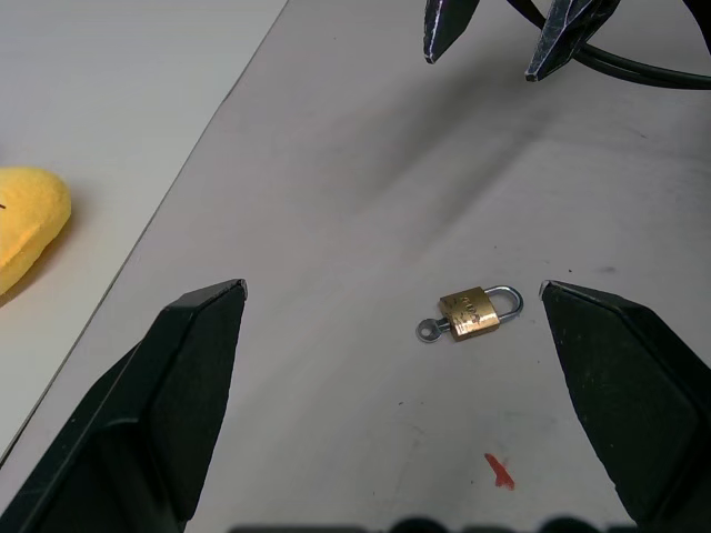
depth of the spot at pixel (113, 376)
~66 millimetres.
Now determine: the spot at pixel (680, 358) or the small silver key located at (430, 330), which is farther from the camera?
The small silver key located at (430, 330).
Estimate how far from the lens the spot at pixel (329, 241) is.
~257 millimetres.
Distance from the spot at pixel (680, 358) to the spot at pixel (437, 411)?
~139 millimetres.
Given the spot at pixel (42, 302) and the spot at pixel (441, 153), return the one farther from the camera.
The spot at pixel (441, 153).
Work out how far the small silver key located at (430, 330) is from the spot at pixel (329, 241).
~80 millimetres.
